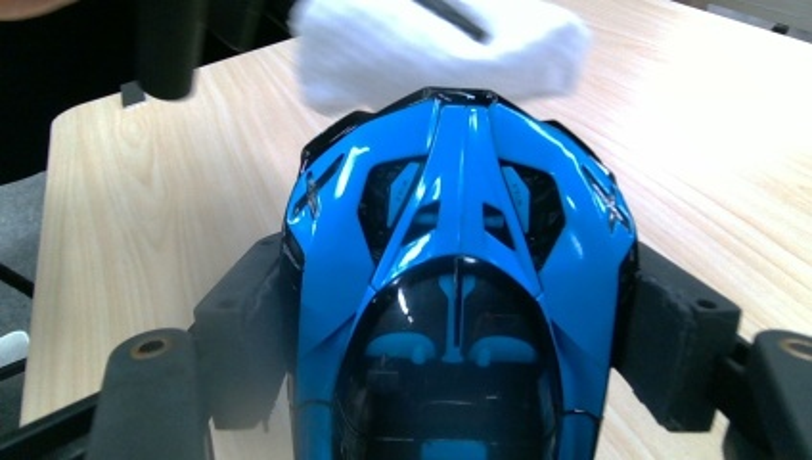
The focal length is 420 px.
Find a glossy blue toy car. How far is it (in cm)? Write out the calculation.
Position in the image: (460, 236)
Endpoints: (290, 274), (631, 274)
Size in pixels = 631 - 290 = 341 px
Real size: about 6.0 cm
Depth = focal length * real size / size in pixels = 420 * 6.0 / 341 = 7.4 cm
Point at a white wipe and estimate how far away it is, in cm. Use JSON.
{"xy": [382, 50], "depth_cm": 11.5}
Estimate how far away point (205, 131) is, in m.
0.347
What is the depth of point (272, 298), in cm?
7.3
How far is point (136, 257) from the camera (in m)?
0.258
